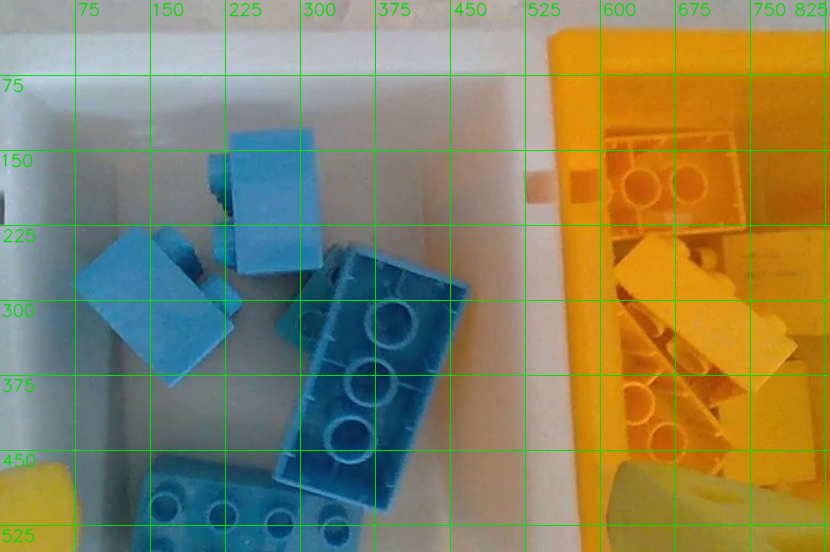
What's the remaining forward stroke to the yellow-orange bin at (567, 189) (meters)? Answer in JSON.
{"estimate_m": 0.062}
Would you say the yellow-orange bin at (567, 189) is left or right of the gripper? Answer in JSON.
{"estimate": "right"}
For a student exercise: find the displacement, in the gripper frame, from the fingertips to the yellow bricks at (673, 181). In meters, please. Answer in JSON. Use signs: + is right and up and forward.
{"right_m": 0.096, "up_m": 0.011, "forward_m": 0.106}
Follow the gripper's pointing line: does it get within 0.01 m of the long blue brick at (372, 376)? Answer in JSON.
{"estimate": false}
